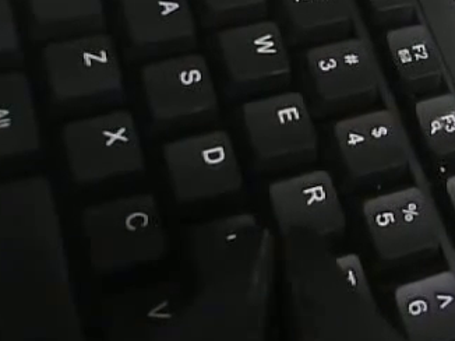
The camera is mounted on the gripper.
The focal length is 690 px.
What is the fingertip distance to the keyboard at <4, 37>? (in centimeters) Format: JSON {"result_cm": 8}
